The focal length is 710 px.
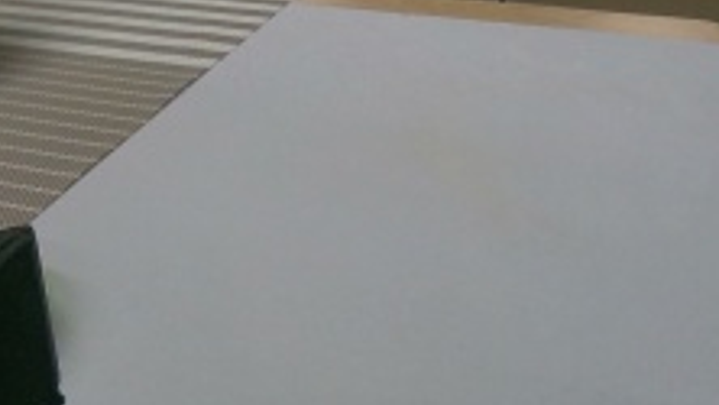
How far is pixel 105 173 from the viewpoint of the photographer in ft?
0.950

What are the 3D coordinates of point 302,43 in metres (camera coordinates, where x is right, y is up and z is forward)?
(-0.032, 0.089, 0.406)

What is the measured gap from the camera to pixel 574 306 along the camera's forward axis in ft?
0.721

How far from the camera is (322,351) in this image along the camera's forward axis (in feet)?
0.671

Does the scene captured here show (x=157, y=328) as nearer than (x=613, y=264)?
Yes

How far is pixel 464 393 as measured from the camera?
19.0cm

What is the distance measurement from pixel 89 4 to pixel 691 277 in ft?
1.308

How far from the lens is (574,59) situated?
1.259ft

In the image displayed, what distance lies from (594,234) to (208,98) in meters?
0.195

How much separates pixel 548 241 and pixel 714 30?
0.314 m

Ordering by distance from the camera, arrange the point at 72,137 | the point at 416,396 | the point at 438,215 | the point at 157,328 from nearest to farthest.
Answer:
the point at 416,396, the point at 157,328, the point at 438,215, the point at 72,137

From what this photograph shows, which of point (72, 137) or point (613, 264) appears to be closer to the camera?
point (613, 264)

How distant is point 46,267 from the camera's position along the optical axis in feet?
0.785

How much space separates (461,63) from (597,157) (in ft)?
0.359

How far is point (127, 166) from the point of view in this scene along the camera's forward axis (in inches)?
11.59

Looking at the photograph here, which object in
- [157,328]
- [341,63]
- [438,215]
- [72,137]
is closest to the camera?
[157,328]

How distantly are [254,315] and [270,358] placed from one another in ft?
0.064

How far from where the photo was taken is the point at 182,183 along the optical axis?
0.929 feet

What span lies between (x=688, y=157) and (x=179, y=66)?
0.253 meters

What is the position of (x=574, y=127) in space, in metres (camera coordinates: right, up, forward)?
(0.096, 0.033, 0.319)

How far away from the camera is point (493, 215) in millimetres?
262

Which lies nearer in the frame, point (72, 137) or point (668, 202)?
point (668, 202)

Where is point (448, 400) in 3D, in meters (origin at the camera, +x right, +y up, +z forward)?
(0.024, -0.054, 0.188)
